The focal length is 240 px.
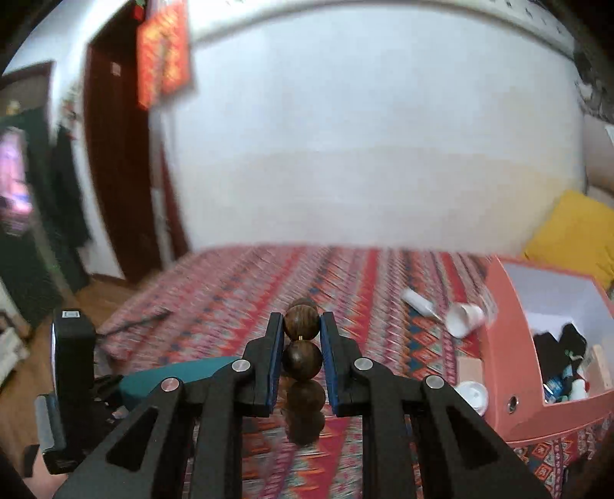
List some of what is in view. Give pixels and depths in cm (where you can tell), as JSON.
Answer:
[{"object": "pink box", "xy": [507, 369]}, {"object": "yellow pillow", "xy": [576, 230]}, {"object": "white lid", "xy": [474, 395], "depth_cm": 23.5}, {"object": "white tube", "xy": [418, 301], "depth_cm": 42.8}, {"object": "tipped white cup", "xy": [464, 319], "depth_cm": 34.4}, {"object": "bedspread", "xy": [230, 307], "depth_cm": 52.3}]

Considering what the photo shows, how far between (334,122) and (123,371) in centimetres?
83.6

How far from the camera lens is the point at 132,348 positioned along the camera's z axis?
1.336ft

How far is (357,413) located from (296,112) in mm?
758

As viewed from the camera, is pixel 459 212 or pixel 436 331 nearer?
pixel 436 331

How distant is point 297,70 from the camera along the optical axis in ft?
1.816

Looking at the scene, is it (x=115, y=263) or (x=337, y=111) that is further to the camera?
(x=115, y=263)

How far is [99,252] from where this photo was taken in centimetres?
144.4

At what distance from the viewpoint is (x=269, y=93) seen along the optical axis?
61.7cm

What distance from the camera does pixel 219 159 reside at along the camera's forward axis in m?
0.782

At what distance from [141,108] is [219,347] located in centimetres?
117.8

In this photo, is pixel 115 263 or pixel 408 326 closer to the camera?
pixel 408 326

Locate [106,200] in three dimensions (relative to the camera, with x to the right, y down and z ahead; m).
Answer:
(-1.338, -0.416, 1.160)

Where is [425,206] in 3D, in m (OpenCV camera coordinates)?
(0.372, -0.165, 0.637)

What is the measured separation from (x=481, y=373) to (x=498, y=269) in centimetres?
19.8

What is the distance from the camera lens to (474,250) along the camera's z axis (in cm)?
63.1

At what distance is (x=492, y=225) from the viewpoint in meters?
0.575

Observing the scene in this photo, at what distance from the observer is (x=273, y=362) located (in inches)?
3.36
